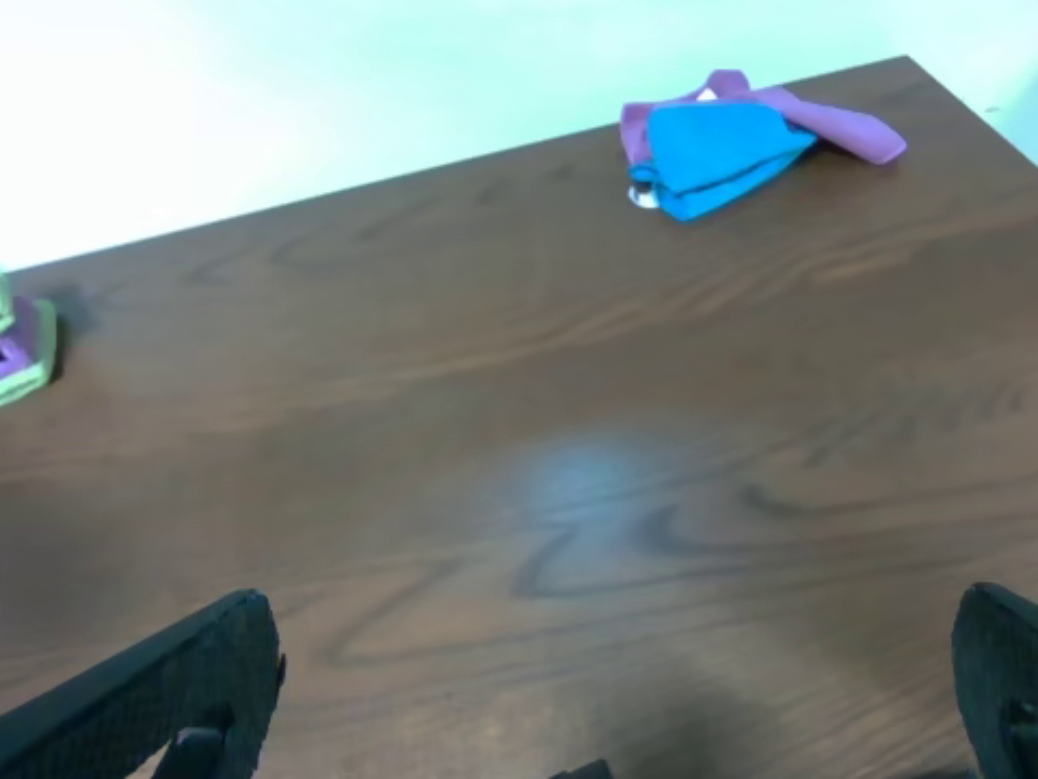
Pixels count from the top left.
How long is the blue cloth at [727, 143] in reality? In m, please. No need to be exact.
0.15
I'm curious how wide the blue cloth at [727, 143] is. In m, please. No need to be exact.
0.10
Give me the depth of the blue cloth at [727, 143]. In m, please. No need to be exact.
0.70
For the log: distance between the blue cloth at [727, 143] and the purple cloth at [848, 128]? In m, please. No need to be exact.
0.13
